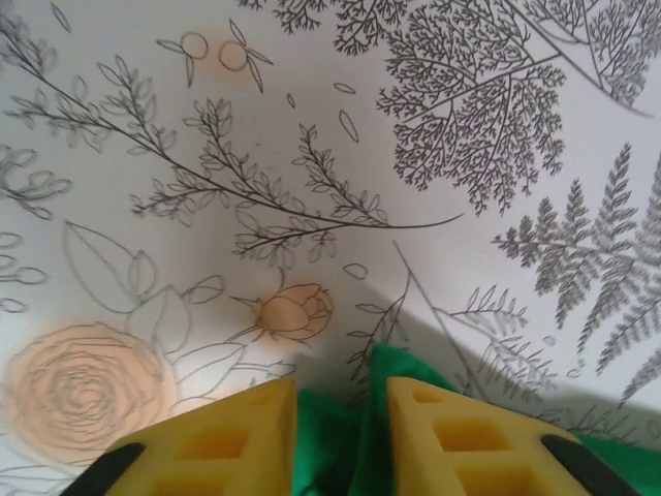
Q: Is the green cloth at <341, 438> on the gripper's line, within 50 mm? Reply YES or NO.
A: YES
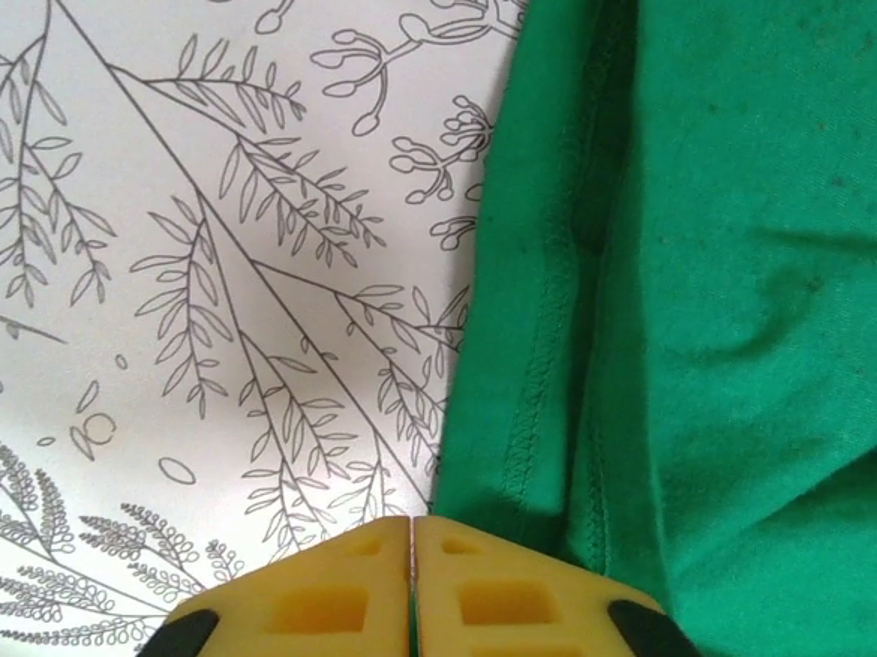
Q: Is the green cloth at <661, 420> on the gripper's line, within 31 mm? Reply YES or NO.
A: NO
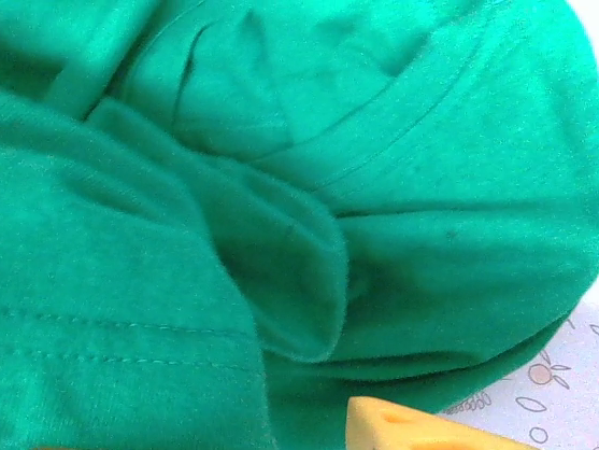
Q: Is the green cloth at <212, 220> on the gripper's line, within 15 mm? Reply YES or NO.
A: NO
